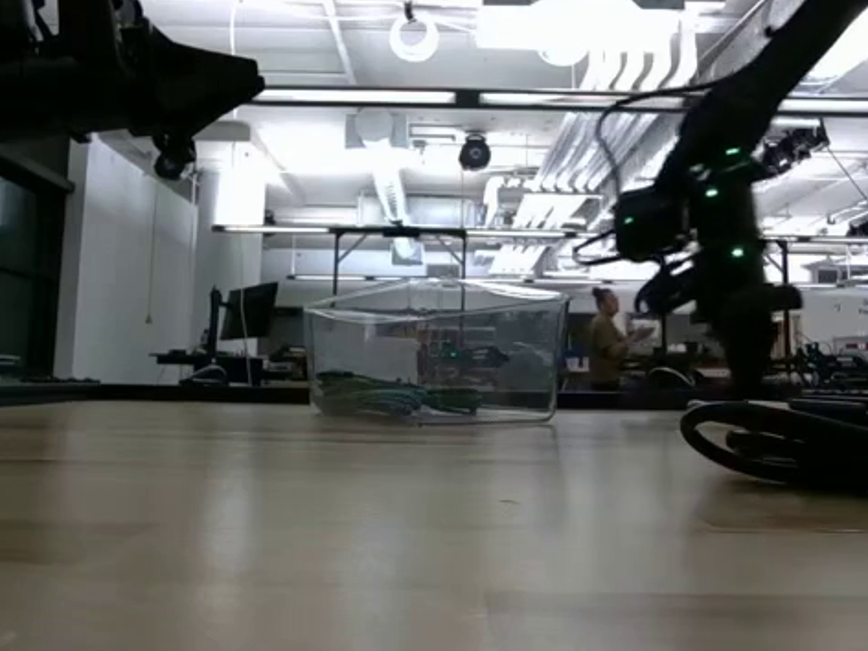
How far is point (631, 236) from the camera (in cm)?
62.2
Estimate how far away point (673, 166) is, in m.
0.575
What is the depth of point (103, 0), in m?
0.362
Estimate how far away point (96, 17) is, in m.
0.361
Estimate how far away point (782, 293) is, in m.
0.483
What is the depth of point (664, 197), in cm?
59.9
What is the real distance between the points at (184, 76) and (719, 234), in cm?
47.2
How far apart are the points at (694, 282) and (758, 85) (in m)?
0.187
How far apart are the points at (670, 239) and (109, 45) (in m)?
0.501
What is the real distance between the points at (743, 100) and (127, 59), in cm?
50.6
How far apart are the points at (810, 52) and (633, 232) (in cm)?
21.2
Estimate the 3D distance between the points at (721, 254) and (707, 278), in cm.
2.6
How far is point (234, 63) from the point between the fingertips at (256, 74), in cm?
2.2
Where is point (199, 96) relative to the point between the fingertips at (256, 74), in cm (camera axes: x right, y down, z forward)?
-3.4, 2.7, -2.6
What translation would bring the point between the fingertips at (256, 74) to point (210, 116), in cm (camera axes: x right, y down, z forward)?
-4.0, 2.9, 1.2
